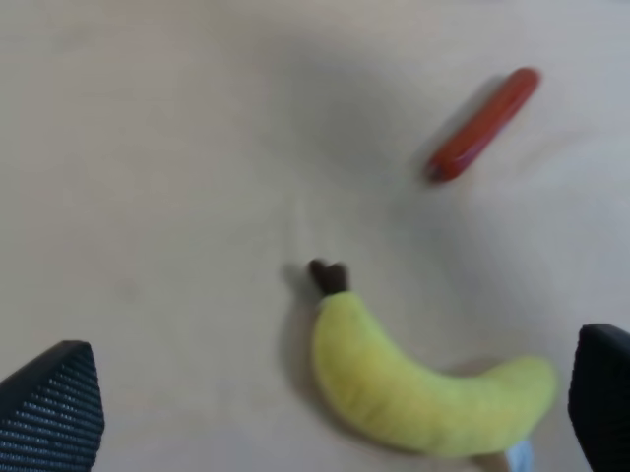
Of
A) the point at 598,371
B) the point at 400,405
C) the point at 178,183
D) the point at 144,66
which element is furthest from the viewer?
the point at 144,66

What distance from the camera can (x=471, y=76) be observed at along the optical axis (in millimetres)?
563

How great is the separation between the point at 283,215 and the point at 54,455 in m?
0.32

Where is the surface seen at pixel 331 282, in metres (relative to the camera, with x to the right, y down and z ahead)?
(0.009, 0.029, 0.383)

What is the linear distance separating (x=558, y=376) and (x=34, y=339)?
35.2 cm

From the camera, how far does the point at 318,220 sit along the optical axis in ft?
1.41

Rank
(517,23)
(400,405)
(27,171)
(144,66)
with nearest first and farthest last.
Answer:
1. (400,405)
2. (27,171)
3. (144,66)
4. (517,23)

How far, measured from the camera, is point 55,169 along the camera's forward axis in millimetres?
378

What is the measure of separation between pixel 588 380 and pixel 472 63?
507 millimetres

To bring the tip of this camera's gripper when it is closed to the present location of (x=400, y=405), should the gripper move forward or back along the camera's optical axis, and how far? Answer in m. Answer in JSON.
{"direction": "forward", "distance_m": 0.219}

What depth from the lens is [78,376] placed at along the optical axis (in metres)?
0.11

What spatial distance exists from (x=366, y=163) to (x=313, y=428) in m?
0.21

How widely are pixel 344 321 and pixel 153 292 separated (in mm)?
117

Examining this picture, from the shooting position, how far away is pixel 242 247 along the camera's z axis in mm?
399

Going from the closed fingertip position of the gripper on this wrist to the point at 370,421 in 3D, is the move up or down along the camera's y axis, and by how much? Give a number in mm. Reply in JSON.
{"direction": "down", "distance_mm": 78}

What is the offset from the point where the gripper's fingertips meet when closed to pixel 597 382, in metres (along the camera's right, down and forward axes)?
(0.047, -0.002, -0.010)

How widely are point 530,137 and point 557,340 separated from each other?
0.643 feet

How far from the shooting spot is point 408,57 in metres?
0.54

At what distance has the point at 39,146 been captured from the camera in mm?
382

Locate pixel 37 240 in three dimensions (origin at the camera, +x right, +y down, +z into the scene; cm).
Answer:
(-16.4, 0.2, 35.5)

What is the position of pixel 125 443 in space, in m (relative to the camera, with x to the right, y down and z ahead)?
(-0.102, 0.110, 0.322)

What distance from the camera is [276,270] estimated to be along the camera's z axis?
400 mm

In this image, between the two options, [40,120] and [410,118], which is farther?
[410,118]

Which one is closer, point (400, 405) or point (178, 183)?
point (400, 405)

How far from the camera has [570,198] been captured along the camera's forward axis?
536 millimetres

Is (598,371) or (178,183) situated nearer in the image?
(598,371)

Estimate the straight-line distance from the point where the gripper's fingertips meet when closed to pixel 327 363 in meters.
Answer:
0.24
